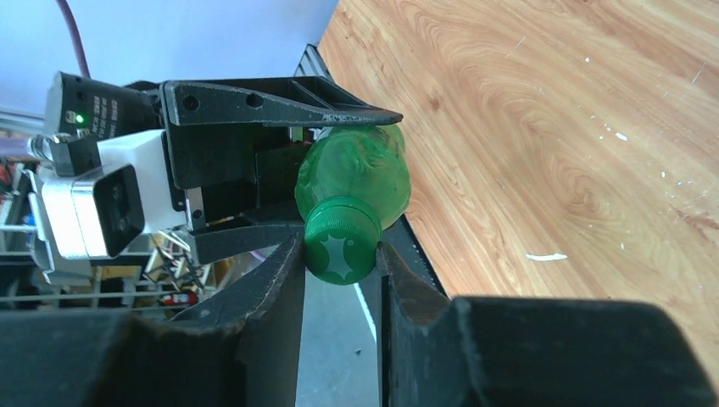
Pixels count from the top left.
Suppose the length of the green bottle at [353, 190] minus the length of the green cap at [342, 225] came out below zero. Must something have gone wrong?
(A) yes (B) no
A
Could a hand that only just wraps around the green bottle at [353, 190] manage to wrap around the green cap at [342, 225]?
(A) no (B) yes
B
